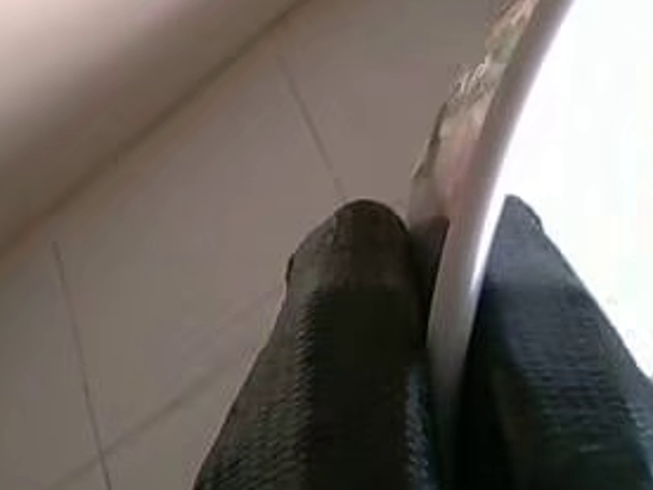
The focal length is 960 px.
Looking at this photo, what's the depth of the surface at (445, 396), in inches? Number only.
2.6

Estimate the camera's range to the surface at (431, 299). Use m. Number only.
0.072

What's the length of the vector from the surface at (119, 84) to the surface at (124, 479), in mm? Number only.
308

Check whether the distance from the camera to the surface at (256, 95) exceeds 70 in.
no

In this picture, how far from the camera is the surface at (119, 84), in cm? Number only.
77.1

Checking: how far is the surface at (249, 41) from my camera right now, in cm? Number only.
77.7

